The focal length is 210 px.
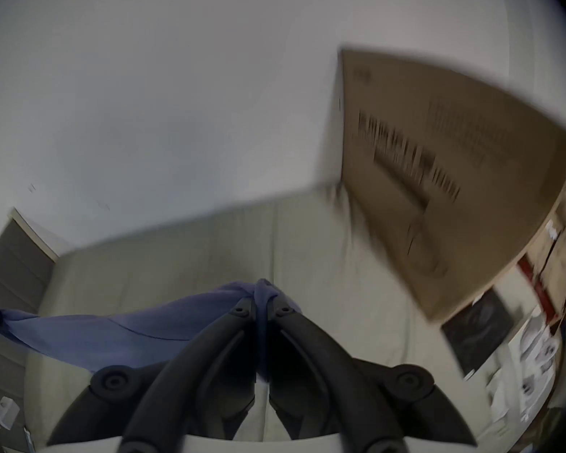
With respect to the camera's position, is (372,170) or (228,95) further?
(372,170)

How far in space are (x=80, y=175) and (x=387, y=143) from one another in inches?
36.90

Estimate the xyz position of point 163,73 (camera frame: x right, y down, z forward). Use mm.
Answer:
(-292, -386, 361)

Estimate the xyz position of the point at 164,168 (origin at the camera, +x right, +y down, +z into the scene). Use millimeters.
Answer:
(-371, -182, 559)

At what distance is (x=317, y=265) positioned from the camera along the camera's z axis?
0.498 meters

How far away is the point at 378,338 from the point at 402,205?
29.8 cm

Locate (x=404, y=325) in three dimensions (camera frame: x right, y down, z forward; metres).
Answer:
(0.271, 0.217, 0.372)

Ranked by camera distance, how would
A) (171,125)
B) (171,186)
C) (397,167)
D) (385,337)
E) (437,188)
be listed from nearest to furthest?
(437,188)
(385,337)
(397,167)
(171,125)
(171,186)

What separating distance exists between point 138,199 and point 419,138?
2.726ft

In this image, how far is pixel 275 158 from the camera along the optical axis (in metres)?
0.651

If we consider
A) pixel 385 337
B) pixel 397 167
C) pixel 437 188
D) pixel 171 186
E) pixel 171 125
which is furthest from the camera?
pixel 171 186

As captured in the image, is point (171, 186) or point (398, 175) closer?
point (398, 175)

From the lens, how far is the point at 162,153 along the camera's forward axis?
0.520 meters

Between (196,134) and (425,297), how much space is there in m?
0.733

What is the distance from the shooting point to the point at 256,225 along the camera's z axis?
1.985 ft

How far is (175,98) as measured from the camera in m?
0.420

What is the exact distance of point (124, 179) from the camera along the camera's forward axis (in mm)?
533

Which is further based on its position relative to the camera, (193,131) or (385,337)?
(193,131)

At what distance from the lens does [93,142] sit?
40.5 cm

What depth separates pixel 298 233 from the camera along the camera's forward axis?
0.572 m

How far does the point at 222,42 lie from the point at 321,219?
1.817 ft

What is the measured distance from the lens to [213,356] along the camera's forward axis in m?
0.060

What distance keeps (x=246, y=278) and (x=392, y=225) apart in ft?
1.298
